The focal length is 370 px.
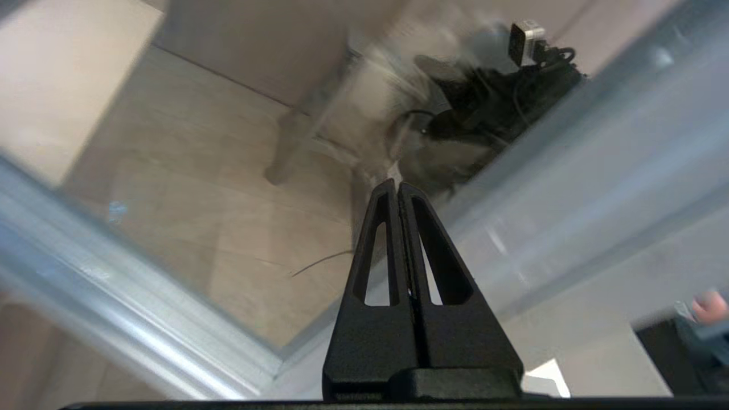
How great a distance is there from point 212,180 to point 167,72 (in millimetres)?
592

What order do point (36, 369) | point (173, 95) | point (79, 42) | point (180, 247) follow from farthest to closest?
point (173, 95) > point (180, 247) > point (36, 369) > point (79, 42)

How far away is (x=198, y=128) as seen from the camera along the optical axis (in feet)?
5.127

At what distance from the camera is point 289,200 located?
1.665 metres

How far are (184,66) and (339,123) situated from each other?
2.615 feet

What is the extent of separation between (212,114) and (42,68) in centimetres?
135.6

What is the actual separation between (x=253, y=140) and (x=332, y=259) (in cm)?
66.9

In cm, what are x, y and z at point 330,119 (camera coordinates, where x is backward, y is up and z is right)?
(-158.4, 38.7, -14.3)

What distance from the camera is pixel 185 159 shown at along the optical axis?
1437 millimetres

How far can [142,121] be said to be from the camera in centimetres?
141.1

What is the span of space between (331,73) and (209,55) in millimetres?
591

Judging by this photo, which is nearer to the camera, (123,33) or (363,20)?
(123,33)

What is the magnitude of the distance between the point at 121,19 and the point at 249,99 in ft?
4.682

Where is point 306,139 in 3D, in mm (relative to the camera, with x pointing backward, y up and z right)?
(-1596, 303, -247)

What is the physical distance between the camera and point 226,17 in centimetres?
160.3

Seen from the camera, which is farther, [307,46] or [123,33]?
[307,46]

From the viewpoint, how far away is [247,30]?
64.91 inches

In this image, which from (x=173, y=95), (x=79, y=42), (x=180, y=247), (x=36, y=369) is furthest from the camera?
(x=173, y=95)

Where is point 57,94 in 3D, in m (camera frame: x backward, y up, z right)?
(-0.371, 0.117, -0.310)

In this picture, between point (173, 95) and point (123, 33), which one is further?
point (173, 95)

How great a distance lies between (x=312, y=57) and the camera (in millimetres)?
1759

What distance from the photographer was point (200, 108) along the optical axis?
163.3 cm

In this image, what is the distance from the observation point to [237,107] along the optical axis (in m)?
1.772
